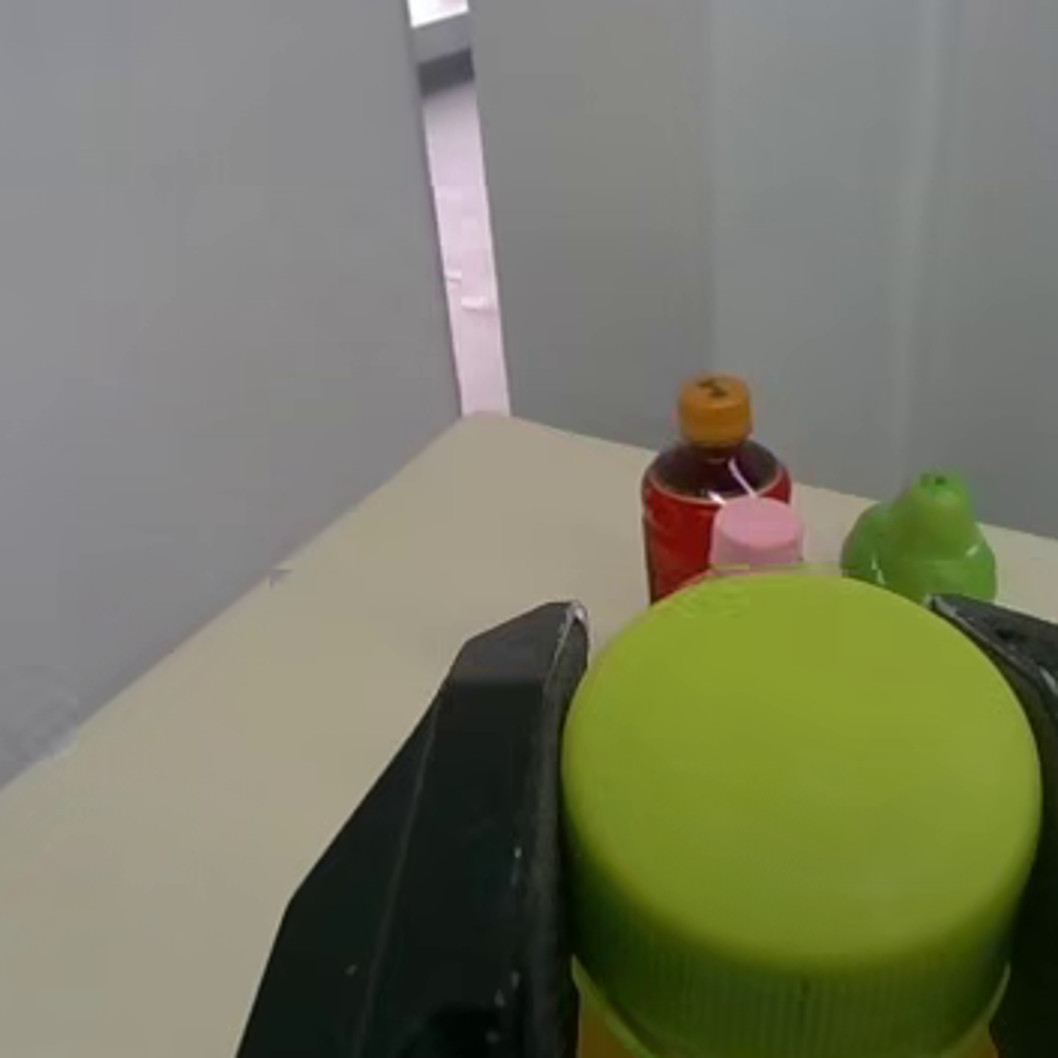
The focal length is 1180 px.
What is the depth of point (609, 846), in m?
0.07
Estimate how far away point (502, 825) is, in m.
0.07
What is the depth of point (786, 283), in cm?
84.1
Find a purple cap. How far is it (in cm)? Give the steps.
Location: (756, 529)
Opposite edges: (714, 534), (801, 534)
Size in pixels = 801 - 714 = 87 px
Physical size ~ 2.8 cm
Distance from the camera = focal length * physical size / size in pixels = 1180 * 2.8 / 87 = 38.0 cm
